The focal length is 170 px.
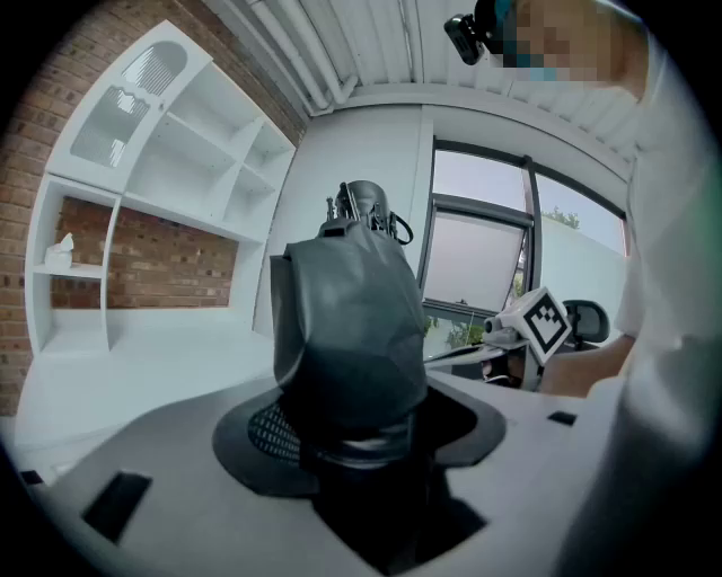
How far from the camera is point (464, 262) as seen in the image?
4.059 feet

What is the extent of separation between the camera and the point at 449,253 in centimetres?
126.7

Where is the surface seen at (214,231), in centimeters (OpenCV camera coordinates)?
(-75.5, -29.3, 70.6)

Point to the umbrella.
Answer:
(351,328)

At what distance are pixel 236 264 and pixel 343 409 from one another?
1.173m

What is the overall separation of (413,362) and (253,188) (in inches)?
47.58

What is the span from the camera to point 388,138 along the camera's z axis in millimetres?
1057

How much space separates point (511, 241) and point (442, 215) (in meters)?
0.644

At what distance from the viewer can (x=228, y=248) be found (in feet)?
3.085

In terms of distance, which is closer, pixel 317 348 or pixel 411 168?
pixel 317 348

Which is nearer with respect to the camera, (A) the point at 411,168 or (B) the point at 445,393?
(B) the point at 445,393

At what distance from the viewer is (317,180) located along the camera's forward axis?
1190 mm

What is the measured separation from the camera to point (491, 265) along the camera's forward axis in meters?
1.181

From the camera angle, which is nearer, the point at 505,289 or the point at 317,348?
the point at 317,348

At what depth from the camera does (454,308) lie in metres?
1.112

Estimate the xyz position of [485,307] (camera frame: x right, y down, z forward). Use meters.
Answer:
(1.013, 0.157, 1.187)

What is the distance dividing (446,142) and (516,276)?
4.536 feet

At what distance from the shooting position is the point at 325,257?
0.255 feet
